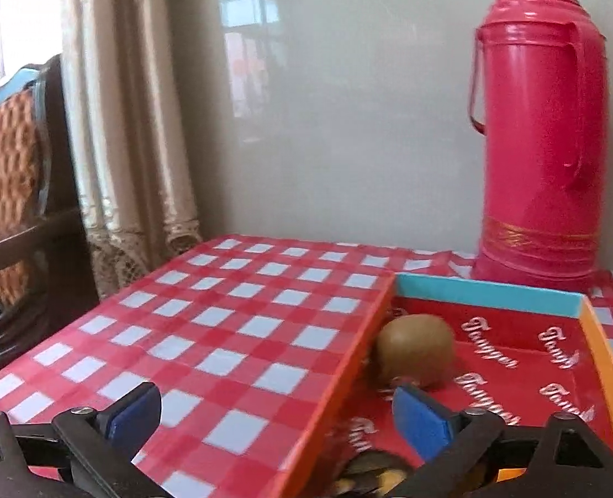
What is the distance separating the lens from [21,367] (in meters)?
0.31

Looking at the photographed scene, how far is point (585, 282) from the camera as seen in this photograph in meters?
0.37

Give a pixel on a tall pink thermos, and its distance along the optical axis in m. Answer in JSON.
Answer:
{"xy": [538, 129], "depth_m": 0.331}

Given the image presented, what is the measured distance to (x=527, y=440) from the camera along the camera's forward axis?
0.262ft

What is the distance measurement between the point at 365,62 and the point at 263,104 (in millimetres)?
171

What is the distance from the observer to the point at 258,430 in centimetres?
24.7

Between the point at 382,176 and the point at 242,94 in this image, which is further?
the point at 242,94

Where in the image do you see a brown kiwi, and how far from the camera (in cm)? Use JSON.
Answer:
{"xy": [414, 358], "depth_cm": 25.4}

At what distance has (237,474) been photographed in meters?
0.21

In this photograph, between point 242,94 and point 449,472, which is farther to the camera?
point 242,94

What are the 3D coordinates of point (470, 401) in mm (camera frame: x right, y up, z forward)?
(116, -103, 257)

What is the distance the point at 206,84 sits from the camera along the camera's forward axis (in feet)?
2.08

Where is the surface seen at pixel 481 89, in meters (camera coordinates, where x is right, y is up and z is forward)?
(0.207, 0.191, 0.431)

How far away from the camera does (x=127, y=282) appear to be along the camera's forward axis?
2.021ft

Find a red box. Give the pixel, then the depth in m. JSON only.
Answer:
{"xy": [489, 295], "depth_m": 0.308}

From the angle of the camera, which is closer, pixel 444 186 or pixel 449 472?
pixel 449 472

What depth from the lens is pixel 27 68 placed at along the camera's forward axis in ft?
2.38

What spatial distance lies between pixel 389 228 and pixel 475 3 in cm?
34.3

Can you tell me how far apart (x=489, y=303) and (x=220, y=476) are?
23.8 centimetres

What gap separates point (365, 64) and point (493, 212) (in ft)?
0.88
